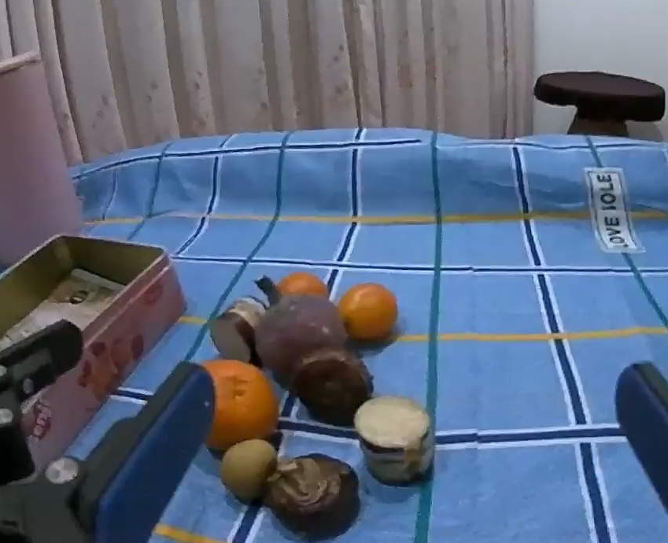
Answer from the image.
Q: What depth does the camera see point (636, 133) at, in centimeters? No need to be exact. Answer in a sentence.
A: From the viewpoint of this photo, point (636, 133) is 192 cm away.
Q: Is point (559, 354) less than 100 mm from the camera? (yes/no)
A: No.
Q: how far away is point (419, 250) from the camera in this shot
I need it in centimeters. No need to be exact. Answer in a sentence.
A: From the lens, point (419, 250) is about 38 cm away.
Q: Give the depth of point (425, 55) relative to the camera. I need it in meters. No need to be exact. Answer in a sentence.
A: In camera coordinates, point (425, 55) has a depth of 1.76 m.
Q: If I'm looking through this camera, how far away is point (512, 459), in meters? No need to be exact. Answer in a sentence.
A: From where the picture was taken, point (512, 459) is about 0.20 m away.
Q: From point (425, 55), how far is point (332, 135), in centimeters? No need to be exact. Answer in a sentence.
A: distance from point (425, 55) to point (332, 135) is roughly 151 cm
